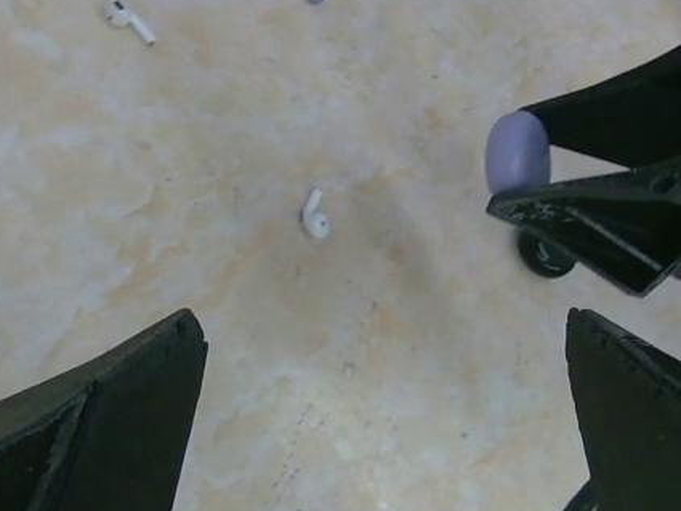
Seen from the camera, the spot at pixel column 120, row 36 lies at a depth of 37.3 cm.
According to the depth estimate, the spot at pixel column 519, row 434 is 41.6 cm from the camera.
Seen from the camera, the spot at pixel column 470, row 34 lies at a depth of 50.0 cm.
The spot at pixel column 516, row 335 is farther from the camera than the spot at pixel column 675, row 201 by 21.7 cm.
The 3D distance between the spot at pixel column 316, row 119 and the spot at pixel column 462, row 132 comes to 11.9 cm.
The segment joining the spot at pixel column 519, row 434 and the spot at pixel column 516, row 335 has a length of 6.8 cm.
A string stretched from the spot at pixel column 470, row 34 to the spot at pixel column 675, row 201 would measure 32.3 cm.
